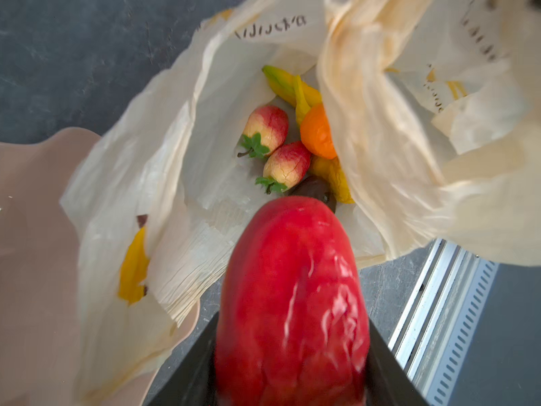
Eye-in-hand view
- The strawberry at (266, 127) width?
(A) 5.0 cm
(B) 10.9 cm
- (A)
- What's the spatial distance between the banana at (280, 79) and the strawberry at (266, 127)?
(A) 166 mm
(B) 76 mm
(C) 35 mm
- (B)
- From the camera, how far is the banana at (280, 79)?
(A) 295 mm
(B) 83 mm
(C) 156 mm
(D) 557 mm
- (A)
